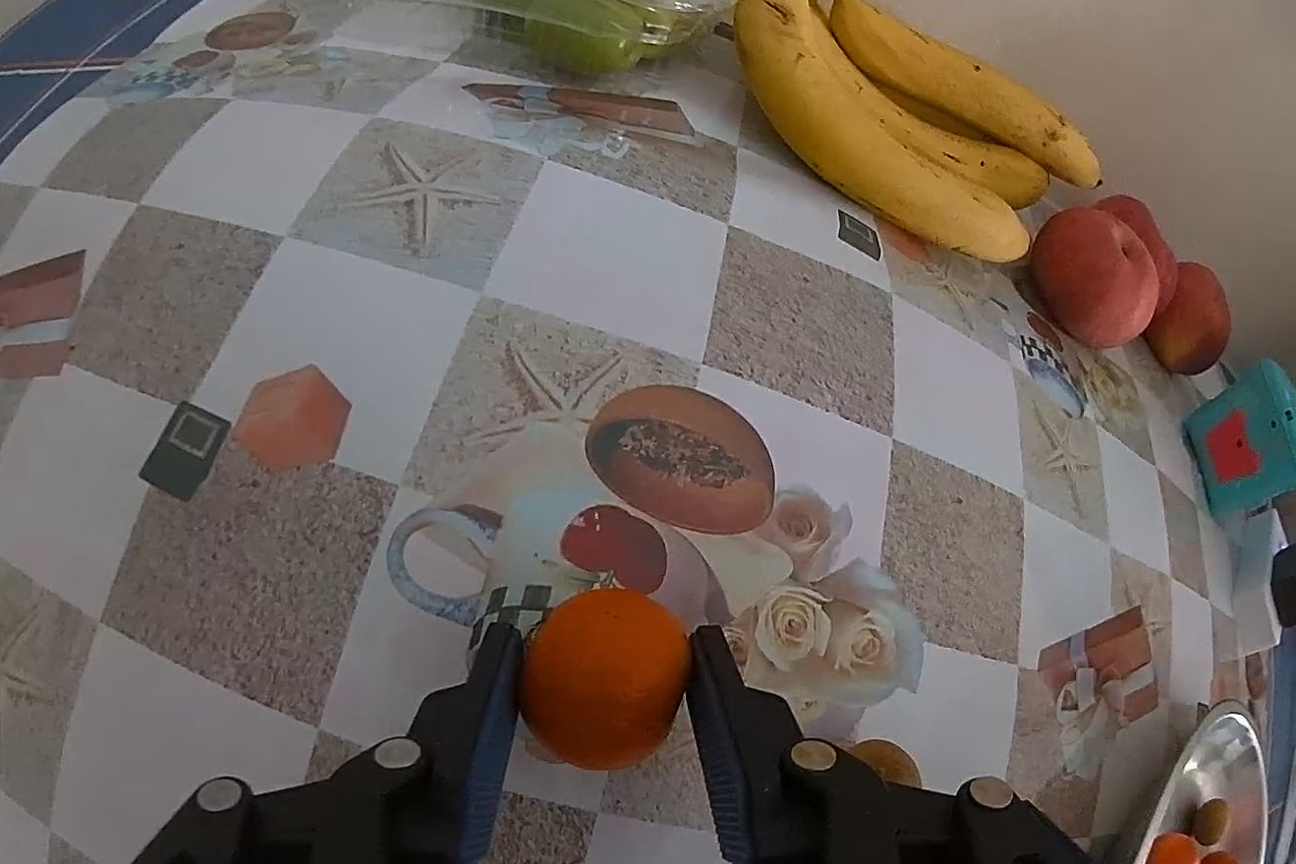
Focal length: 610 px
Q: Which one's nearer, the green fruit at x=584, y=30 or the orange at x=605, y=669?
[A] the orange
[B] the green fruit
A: A
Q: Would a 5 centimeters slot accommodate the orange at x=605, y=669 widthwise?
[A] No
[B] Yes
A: B
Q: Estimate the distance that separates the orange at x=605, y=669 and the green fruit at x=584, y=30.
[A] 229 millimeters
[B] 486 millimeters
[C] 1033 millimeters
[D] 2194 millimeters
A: A
